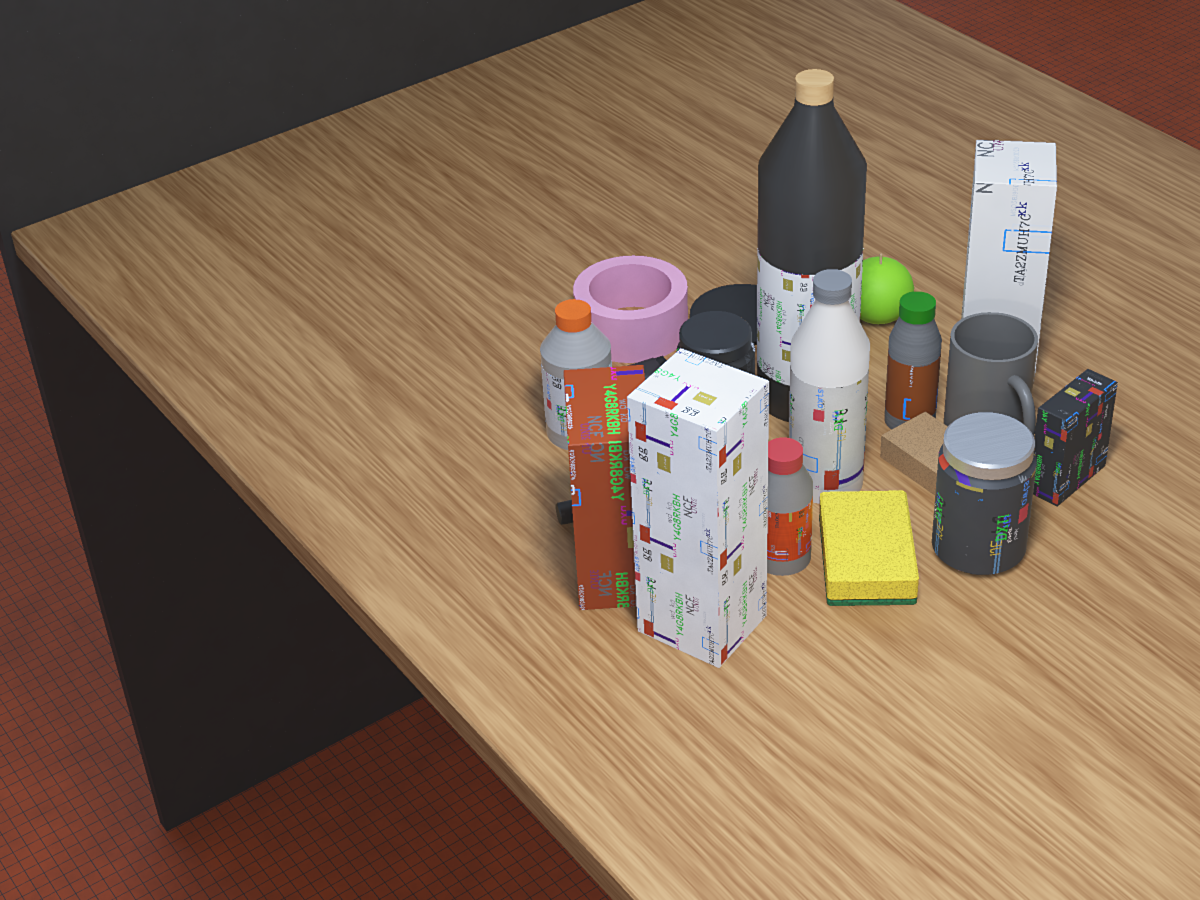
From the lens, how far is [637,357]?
177.9 centimetres

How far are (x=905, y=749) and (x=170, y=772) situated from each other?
1384mm

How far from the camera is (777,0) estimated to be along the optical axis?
234.5cm

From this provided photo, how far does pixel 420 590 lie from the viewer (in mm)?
1556

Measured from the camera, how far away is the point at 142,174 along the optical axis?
2.068 metres

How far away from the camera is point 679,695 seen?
57.20 inches

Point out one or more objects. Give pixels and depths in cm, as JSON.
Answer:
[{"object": "sponge", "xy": [868, 548], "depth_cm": 152.8}, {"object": "box", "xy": [1010, 229], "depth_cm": 164.0}]

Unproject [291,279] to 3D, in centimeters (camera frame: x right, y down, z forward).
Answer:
(-30.2, -16.7, 191.7)

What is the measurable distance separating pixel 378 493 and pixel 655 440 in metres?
0.362

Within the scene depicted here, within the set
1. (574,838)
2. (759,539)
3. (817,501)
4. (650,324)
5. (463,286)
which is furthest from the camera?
(463,286)

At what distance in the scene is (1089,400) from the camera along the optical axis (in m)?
1.564

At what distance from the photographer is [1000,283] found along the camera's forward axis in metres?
1.675

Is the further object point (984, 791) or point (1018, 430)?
point (1018, 430)

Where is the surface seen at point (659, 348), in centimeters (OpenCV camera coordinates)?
(5.4, -9.2, 178.0)

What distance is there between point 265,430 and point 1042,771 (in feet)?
2.432

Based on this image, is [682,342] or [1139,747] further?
[682,342]

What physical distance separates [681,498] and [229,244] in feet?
2.501

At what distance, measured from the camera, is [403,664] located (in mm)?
1515
